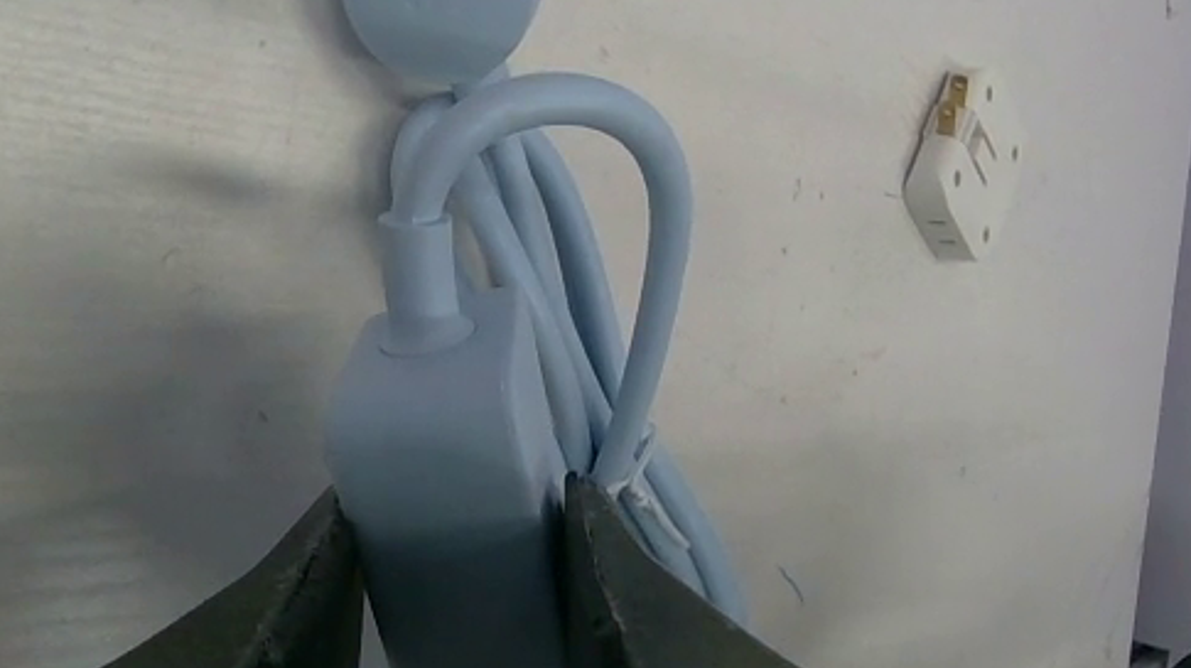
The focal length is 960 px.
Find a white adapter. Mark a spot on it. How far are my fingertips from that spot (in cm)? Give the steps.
Where the fingertips would meet: at (468, 493), depth: about 14.8 cm
White adapter: at (961, 180), depth: about 35.0 cm
Ahead = object depth - fingertip depth = 35.0 - 14.8 = 20.2 cm
Right of the fingertips: about 17.0 cm
Down from the fingertips: about -8.1 cm
Distance = sqrt(ahead^2 + right^2 + down^2) = sqrt(20.2^2 + 17.0^2 + (-8.1)^2) = 27.6 cm
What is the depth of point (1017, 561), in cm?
46.6
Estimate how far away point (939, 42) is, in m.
0.359
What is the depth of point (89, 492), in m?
0.164
